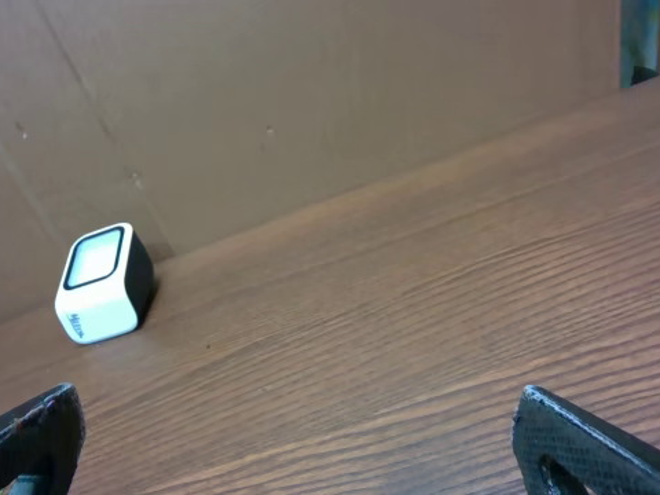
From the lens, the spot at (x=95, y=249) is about 20.4 in away.
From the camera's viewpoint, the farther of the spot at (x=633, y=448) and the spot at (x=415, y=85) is the spot at (x=415, y=85).
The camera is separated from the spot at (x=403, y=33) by 22.1 in.
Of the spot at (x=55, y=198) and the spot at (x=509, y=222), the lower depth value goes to the spot at (x=509, y=222).
